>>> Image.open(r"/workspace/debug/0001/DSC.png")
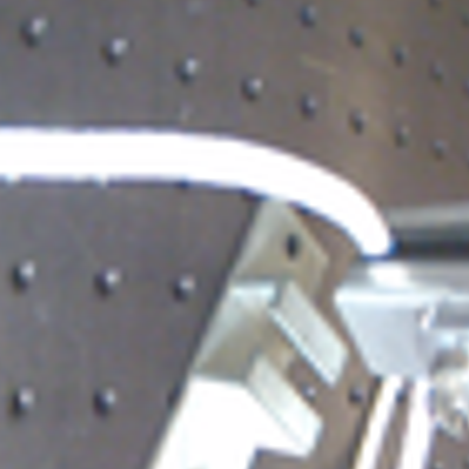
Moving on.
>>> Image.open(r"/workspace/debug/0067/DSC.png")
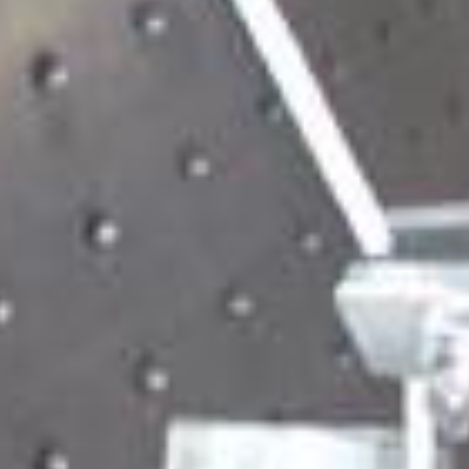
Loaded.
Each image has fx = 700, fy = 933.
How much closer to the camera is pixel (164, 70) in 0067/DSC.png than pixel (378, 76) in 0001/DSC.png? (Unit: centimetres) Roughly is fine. 12
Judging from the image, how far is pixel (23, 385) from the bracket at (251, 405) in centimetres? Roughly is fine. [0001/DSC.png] 6
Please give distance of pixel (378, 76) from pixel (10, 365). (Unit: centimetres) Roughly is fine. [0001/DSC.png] 16
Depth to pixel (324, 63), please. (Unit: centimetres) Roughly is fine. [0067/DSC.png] 18
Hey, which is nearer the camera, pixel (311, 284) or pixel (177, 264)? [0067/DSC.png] pixel (177, 264)
